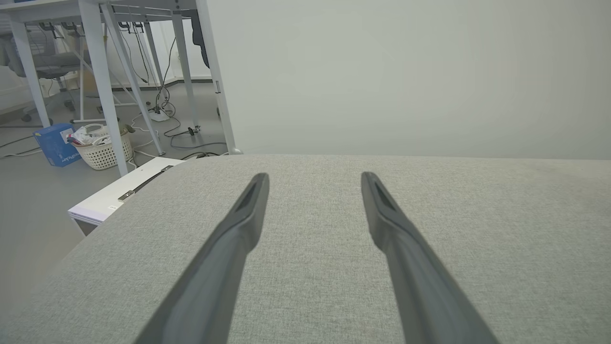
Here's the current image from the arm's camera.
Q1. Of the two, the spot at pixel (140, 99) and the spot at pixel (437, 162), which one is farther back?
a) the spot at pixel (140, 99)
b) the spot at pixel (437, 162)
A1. a)

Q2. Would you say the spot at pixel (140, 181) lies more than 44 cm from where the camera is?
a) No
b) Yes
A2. b)

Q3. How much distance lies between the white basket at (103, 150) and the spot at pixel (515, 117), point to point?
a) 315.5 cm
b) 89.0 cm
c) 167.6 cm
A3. c)

